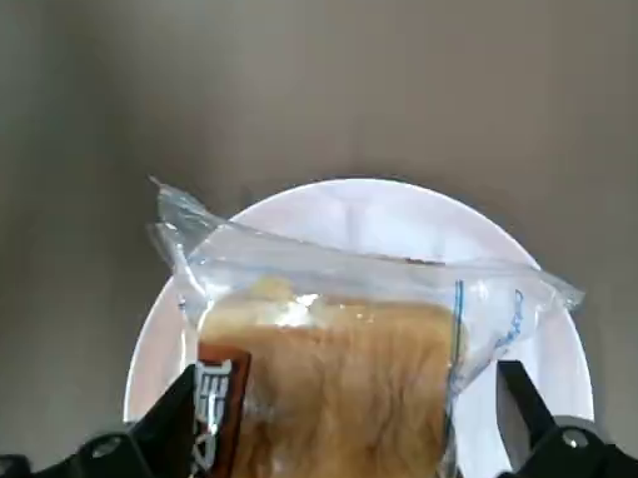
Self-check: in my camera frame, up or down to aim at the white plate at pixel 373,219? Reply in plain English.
In the camera picture, the jaws need to travel toward the white plate at pixel 373,219 by going up.

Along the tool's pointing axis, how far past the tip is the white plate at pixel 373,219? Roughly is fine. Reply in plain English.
Moving straight along its axis, the tool tip reaches the level of the white plate at pixel 373,219 after 6 cm.

